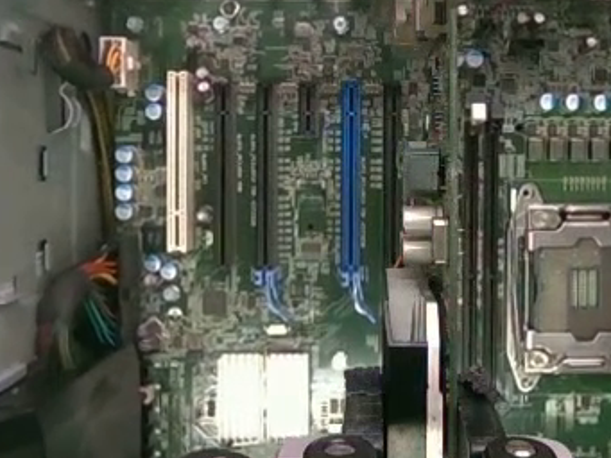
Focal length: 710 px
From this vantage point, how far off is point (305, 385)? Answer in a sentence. The camera sees point (305, 385) at a depth of 35.4 centimetres.
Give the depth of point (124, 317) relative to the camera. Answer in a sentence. The depth of point (124, 317) is 33.9 centimetres.
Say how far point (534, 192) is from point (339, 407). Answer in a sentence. The estimated distance from point (339, 407) to point (534, 192) is 14.3 centimetres.
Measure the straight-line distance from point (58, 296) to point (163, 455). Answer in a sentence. The estimated distance from point (163, 455) to point (58, 296) is 11.2 centimetres.
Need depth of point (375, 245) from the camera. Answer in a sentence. The range from the camera to point (375, 245) is 34.6 centimetres.
